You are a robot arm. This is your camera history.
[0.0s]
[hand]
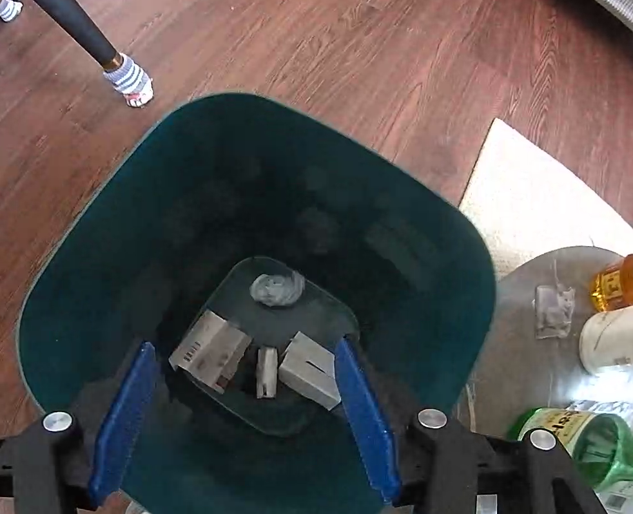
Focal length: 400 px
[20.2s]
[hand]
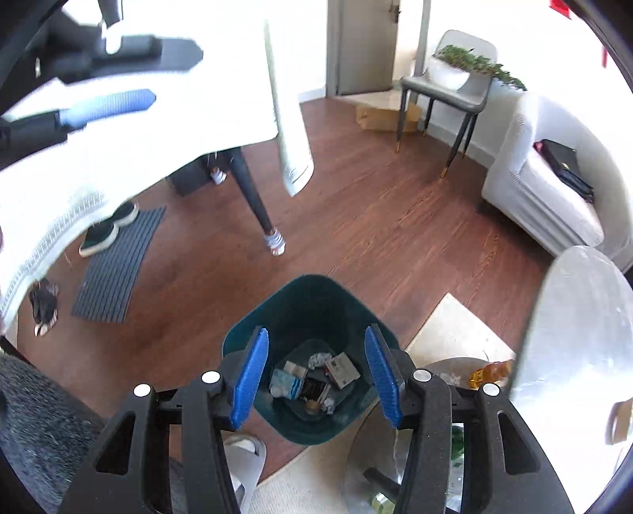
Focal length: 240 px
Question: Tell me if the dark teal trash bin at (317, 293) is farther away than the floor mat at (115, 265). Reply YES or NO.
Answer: NO

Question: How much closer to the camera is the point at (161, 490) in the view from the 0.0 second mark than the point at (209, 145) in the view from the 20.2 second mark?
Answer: 167 mm

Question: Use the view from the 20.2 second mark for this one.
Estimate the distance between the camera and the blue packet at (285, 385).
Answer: 491 mm

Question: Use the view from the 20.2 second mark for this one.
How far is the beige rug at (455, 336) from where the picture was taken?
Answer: 609 mm

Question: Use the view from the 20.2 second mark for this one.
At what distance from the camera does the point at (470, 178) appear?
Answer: 1083 mm

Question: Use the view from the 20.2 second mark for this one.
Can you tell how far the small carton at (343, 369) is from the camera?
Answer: 536 mm

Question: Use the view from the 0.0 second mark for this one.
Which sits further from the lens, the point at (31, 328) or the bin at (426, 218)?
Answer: the bin at (426, 218)

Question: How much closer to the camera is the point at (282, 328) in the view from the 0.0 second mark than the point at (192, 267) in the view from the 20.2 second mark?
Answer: 297 mm

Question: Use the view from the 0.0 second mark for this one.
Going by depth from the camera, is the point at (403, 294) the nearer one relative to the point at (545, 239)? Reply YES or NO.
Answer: YES

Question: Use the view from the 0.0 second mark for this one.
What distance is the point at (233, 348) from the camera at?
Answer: 435 mm

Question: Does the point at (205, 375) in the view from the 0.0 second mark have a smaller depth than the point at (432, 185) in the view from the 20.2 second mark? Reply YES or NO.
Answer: YES

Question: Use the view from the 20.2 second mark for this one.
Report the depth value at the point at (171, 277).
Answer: 730 mm

